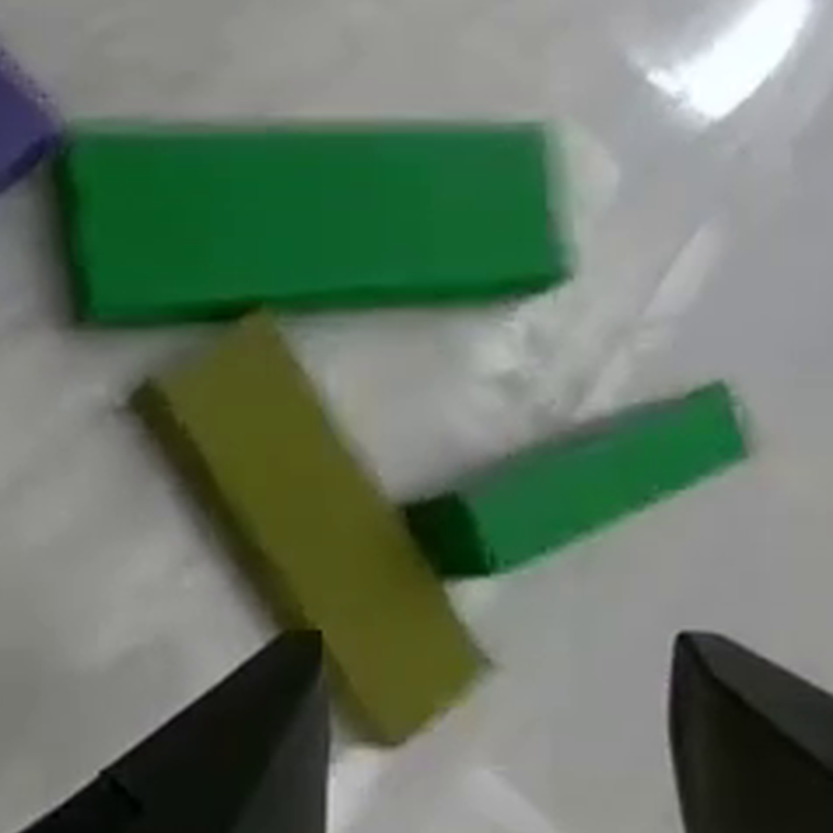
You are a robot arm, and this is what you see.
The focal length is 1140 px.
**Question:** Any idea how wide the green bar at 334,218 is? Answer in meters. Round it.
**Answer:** 0.03m

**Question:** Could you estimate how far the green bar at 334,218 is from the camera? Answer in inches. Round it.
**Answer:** 7in

